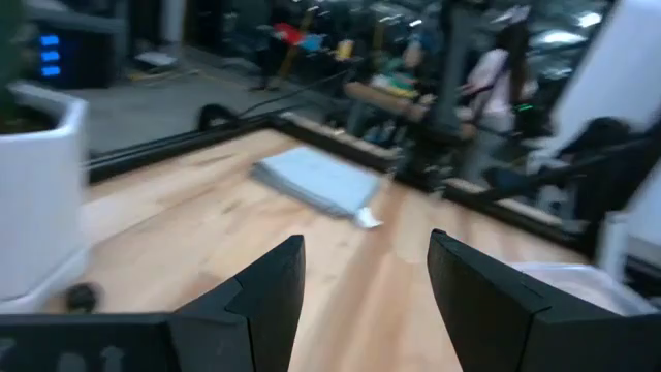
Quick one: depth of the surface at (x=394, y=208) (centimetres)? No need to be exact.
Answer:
60 centimeters.
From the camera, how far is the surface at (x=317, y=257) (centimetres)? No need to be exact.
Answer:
41 centimeters.
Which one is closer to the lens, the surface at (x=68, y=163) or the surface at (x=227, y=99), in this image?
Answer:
The surface at (x=68, y=163).
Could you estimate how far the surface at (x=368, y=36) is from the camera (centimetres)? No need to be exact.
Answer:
373 centimeters.
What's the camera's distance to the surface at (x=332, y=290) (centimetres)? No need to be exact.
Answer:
37 centimeters.
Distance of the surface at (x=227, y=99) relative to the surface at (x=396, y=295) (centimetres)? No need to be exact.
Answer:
368 centimeters.
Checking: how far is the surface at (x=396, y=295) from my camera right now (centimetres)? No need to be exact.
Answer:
39 centimeters.
